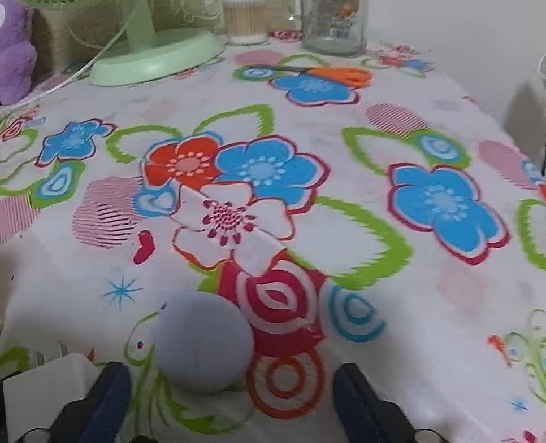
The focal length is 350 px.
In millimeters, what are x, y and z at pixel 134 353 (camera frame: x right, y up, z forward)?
(-57, -54, 127)

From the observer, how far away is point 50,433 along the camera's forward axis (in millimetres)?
59

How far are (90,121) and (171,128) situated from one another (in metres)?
0.095

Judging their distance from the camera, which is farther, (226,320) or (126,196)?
(126,196)

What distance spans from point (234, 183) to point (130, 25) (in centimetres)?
30.2

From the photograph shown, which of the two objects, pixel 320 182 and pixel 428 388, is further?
pixel 320 182

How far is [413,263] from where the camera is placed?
0.159 m

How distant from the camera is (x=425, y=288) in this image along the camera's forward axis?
149 mm

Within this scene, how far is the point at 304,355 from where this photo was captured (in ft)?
0.417

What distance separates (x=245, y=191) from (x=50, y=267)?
118 mm

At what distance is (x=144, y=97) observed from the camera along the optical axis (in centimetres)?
30.6

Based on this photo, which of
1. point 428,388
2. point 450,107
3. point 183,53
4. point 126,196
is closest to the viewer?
point 428,388

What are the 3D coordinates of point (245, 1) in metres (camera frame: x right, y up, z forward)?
(-0.025, 0.283, 0.378)

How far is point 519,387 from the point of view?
0.365 feet

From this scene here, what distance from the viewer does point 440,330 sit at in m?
0.133

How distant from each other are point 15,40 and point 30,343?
460 mm

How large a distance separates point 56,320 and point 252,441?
0.108 metres

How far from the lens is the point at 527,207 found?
19.4cm

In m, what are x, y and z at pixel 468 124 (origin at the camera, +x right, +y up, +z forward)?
(0.175, 0.092, 0.268)

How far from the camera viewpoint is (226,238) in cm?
17.1

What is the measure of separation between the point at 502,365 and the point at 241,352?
11.6cm

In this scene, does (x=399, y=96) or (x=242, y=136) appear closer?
(x=242, y=136)

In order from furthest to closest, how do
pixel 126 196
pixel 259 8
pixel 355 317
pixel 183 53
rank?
pixel 259 8 → pixel 183 53 → pixel 126 196 → pixel 355 317
